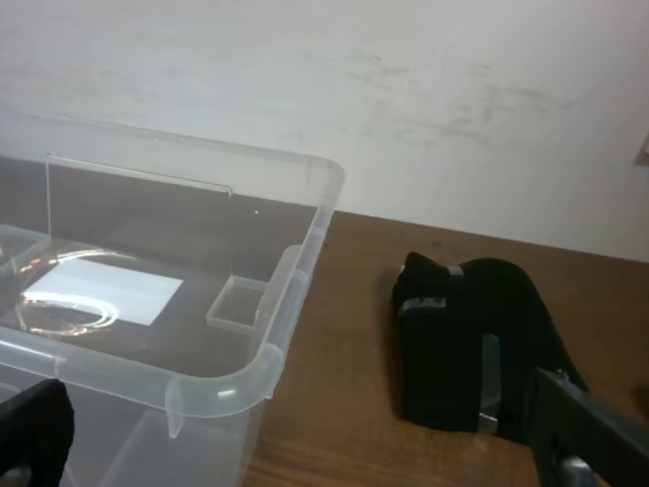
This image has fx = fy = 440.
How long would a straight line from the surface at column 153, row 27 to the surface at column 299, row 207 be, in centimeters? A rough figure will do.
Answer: 35 centimeters
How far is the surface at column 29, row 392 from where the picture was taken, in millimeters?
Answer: 78 millimeters
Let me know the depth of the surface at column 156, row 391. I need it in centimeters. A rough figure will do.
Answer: 14 centimeters
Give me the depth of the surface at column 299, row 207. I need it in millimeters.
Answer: 389 millimeters
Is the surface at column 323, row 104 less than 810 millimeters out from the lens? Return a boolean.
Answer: true
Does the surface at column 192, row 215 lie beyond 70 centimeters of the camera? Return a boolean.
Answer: false
